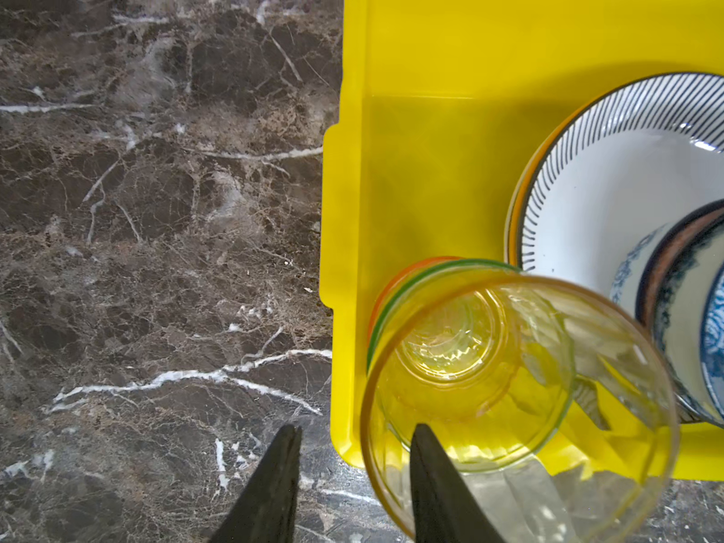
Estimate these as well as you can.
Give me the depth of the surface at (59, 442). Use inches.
9.9 inches
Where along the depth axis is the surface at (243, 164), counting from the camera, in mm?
253 millimetres
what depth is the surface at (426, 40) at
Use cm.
19.0 centimetres
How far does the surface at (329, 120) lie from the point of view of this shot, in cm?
25.4 centimetres
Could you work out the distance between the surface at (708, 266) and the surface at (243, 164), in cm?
28.9 centimetres
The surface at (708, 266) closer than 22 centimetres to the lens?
yes
